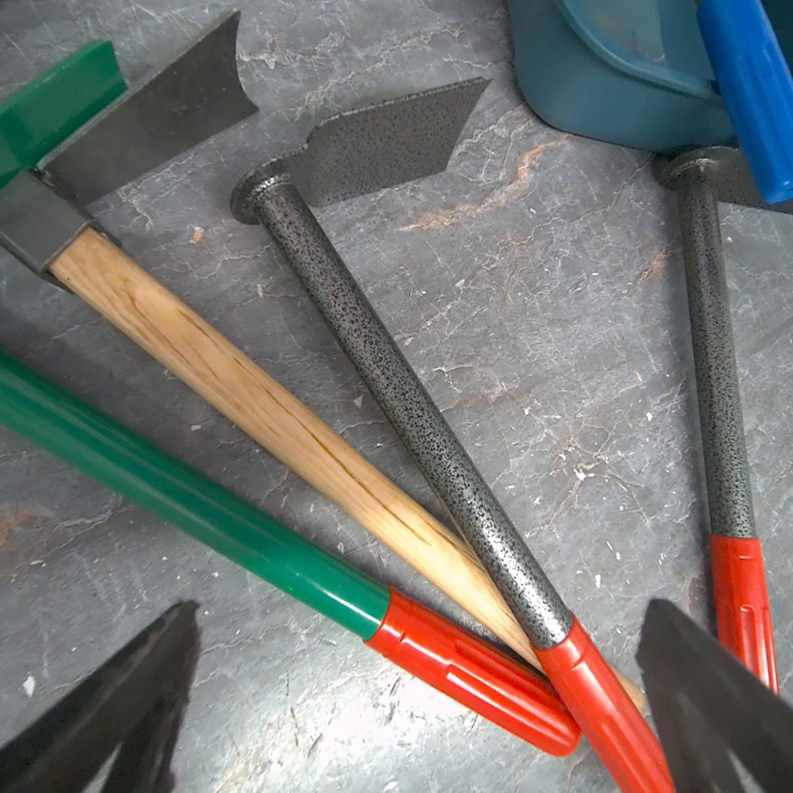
Compute the position of the speckled shaft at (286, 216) relative to the camera in inches. Axis convention: x right, y down, z forward.
(-2.2, -2.7, 7.6)

